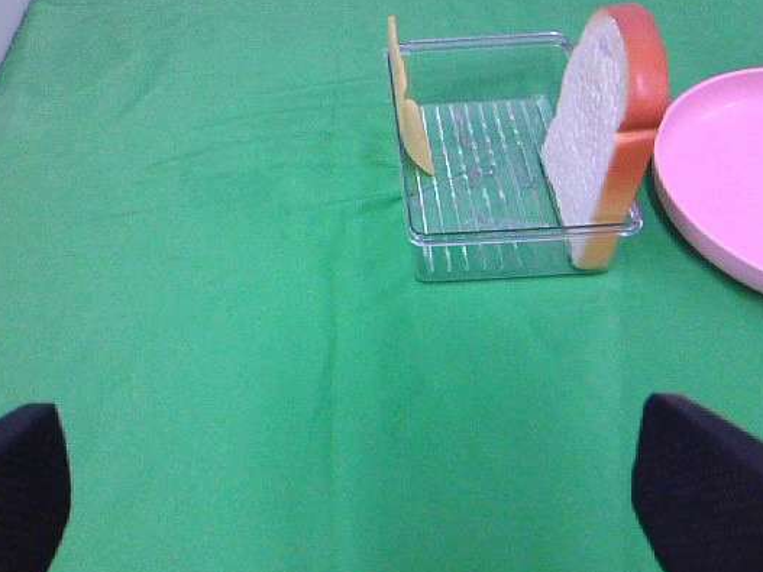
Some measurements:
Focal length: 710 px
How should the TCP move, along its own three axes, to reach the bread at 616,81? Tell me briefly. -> Should be 5.5 in right, 1.1 in up and 10.6 in forward.
